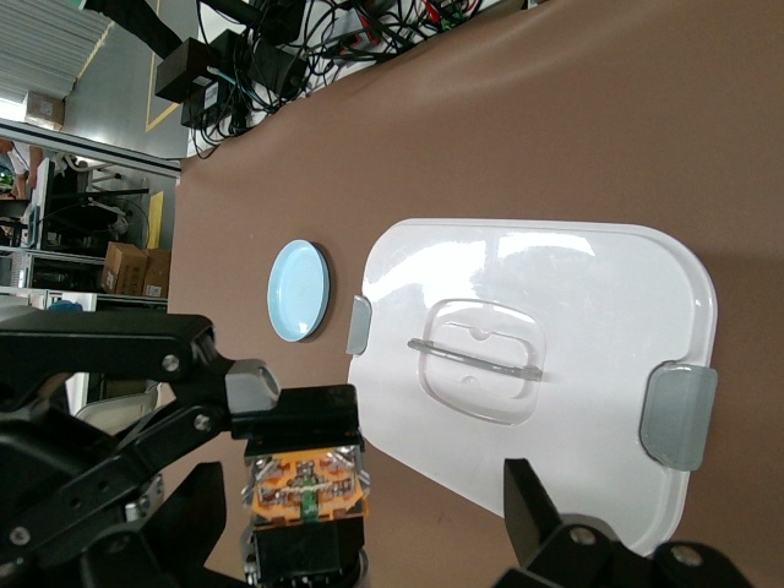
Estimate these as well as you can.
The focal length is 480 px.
Q: With 20 cm more along my pointing direction, would I still be short of the grey latch located at (681, 388)? Yes or no?
A: no
Q: Operator check: the grey latch located at (681, 388) left or right of TCP?
A: right
